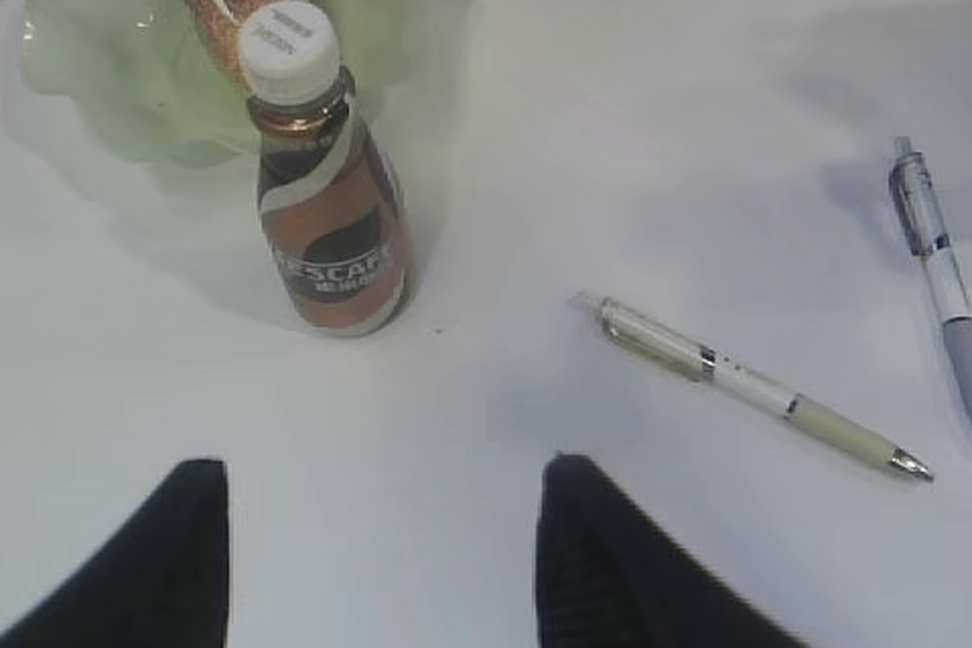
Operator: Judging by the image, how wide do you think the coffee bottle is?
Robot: 4.7 centimetres.
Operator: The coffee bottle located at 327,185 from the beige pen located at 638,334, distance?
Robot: 15.3 centimetres.
